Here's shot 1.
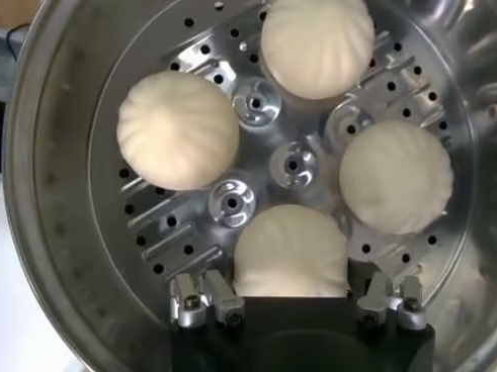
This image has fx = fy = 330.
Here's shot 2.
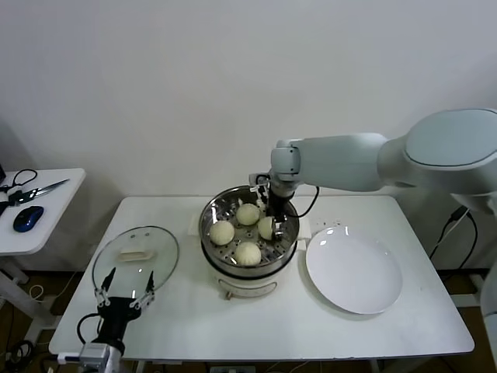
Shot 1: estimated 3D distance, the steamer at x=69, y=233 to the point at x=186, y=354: 11.7 cm.
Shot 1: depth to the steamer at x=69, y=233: 20.3 cm.
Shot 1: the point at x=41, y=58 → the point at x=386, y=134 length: 19.6 cm.
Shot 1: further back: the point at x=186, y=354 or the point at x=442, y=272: The point at x=442, y=272.
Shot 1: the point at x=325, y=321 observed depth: 14.6 cm.
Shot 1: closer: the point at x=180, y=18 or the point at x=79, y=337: The point at x=79, y=337.
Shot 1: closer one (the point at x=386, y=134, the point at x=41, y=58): The point at x=41, y=58.
